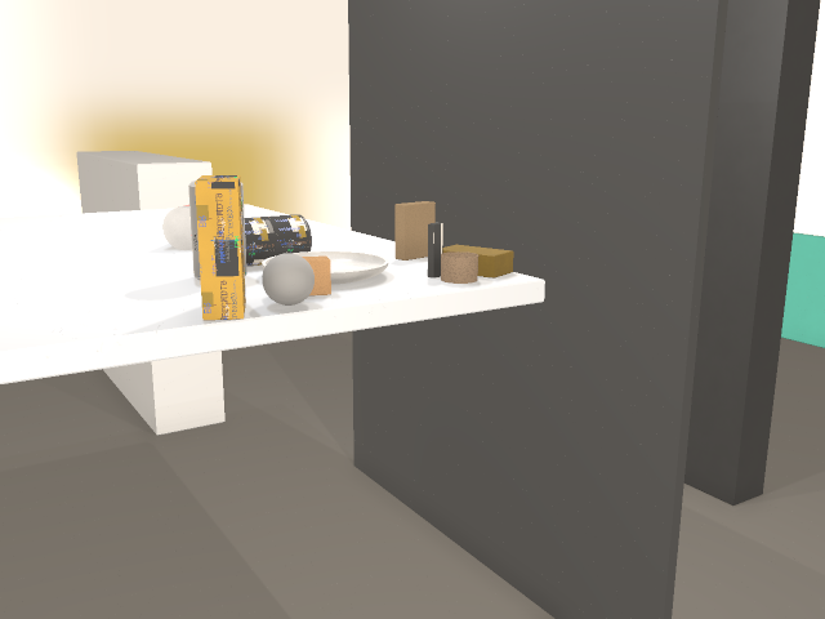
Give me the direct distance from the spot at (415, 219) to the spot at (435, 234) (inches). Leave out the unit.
5.6
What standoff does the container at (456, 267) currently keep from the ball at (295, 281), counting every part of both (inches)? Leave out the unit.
7.4
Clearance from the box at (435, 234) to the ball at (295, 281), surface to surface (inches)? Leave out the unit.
7.6
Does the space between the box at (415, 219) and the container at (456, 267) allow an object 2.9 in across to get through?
yep
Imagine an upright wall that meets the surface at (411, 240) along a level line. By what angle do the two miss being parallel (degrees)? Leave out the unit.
0
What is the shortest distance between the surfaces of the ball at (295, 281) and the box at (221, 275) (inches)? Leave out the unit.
0.7
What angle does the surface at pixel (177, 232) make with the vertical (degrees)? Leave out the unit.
0
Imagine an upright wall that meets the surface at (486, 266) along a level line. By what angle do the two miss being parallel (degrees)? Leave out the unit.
0
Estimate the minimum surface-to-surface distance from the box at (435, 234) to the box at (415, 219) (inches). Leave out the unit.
4.5
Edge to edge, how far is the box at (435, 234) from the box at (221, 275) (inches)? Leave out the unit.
10.0
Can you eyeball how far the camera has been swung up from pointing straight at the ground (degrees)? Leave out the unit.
76
